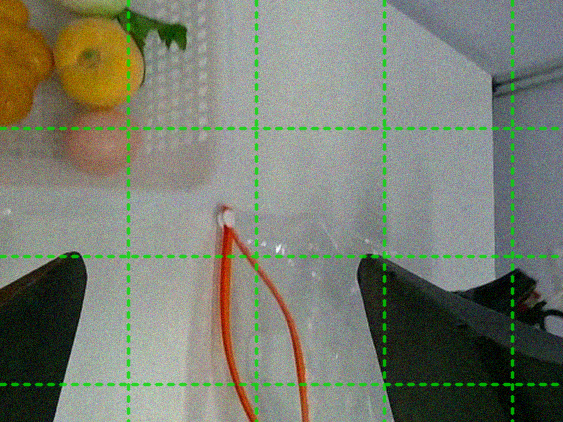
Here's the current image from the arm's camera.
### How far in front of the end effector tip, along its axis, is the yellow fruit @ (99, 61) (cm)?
Along where the gripper points, the separation between its tips and the yellow fruit @ (99, 61) is 19.0 centimetres.

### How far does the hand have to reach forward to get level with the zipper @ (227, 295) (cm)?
For the fingertips to be even with the zipper @ (227, 295), the arm must advance 12.9 centimetres.

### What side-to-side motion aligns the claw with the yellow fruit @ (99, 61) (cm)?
The left/right displacement of the yellow fruit @ (99, 61) relative to the tool tip is 8.7 centimetres left.

